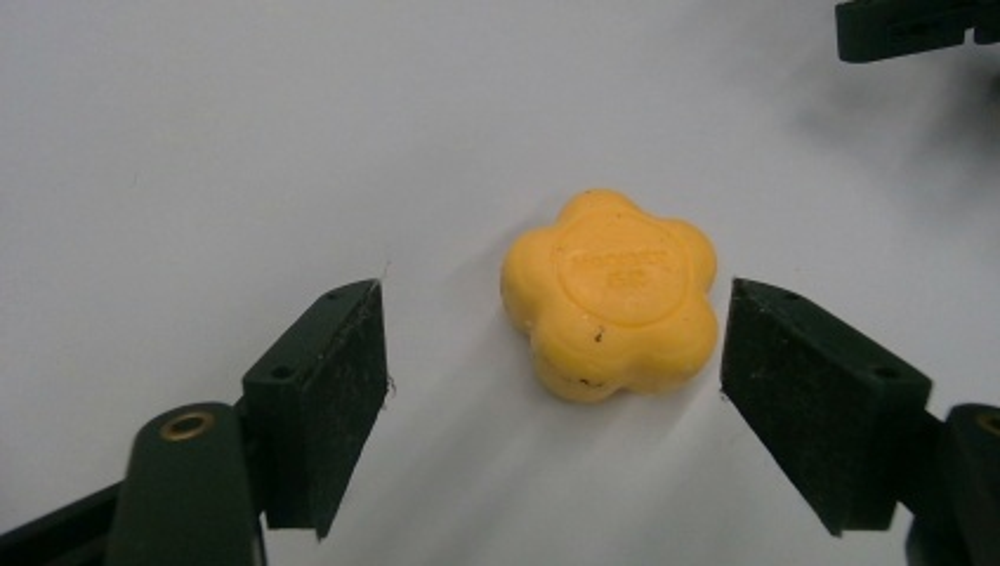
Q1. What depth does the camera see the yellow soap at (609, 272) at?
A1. 5.6 in.

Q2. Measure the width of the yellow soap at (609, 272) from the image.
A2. 2.4 in.

